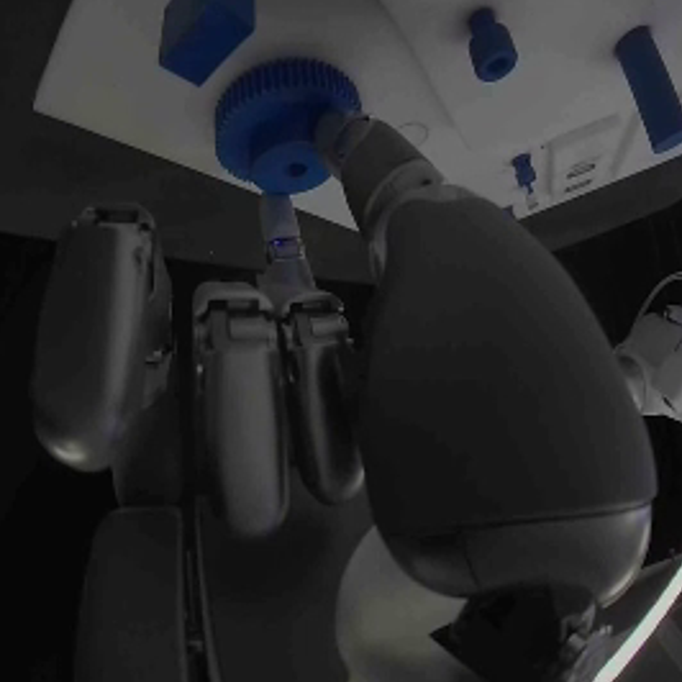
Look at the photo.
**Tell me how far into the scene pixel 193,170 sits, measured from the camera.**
0.160 m, roughly.

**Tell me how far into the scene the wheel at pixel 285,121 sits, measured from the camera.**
0.110 m, roughly.

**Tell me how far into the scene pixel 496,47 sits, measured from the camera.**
0.070 m, roughly.

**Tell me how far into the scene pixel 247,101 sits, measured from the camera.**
0.101 m, roughly.

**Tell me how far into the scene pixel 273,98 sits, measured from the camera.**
0.102 m, roughly.

